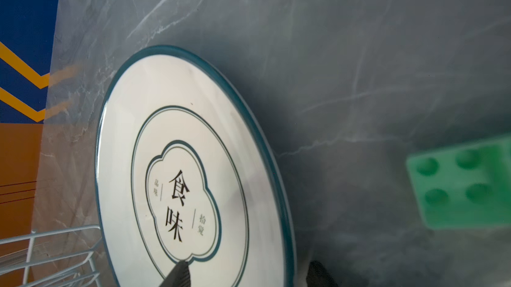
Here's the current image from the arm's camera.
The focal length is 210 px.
To bring the green studded block located at (480, 183) to the horizontal middle of the image, push it to the left.
In the frame, the green studded block located at (480, 183) relative to the blue-lettered plate located at (187, 180) is on the right.
Pushing the blue-lettered plate located at (187, 180) to the green studded block located at (480, 183) moves it, in depth from the camera, closer
